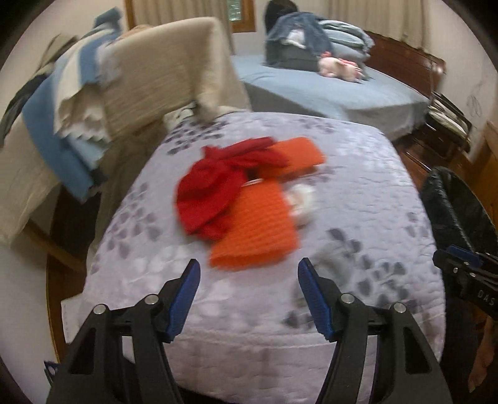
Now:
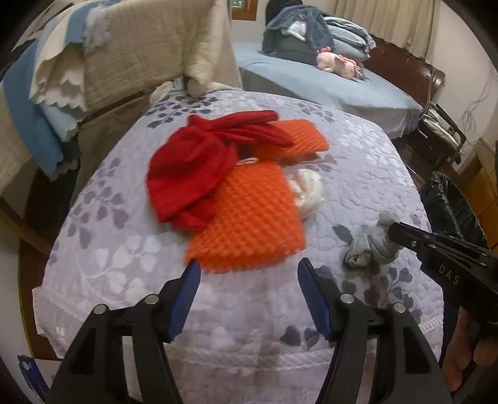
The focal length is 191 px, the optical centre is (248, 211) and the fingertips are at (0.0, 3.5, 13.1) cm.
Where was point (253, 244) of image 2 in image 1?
[259, 247]
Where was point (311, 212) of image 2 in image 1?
[307, 219]
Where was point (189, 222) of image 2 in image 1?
[210, 234]
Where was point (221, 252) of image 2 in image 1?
[235, 254]
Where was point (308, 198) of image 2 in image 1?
[303, 208]
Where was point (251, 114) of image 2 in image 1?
[252, 142]
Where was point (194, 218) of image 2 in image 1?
[214, 230]
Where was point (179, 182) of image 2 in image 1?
[200, 204]
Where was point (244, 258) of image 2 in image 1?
[253, 258]
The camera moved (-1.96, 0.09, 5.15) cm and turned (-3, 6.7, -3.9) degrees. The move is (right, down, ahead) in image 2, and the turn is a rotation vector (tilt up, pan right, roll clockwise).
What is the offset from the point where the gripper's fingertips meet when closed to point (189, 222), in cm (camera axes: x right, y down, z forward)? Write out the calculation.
In image 1: (210, 234)
Lens distortion: small
Without the rotation = (210, 234) rotated by (3, -6.7, 3.9) degrees = (185, 221)
Shift in x = 185 - 189 = -4 px, too small to triangulate
Depth ≈ 16.6 cm
Right of the camera ≈ -5.3 cm
Down from the camera ≈ 1.0 cm
Offset = (right, down, depth) - fingertips = (-5.3, 1.0, 16.6) - (0.0, 3.5, 13.1) = (-5.3, -2.5, 3.5) cm
Between the fingers? no
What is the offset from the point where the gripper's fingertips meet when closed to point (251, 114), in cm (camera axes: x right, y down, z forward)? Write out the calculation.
In image 1: (252, 142)
Lens distortion: too large to triangulate
Depth ≈ 20.0 cm
Right of the camera ≈ 0.4 cm
Down from the camera ≈ -11.3 cm
Offset = (right, down, depth) - fingertips = (0.4, -11.3, 20.0) - (0.0, 3.5, 13.1) = (0.4, -14.8, 6.9) cm
Between the fingers? no
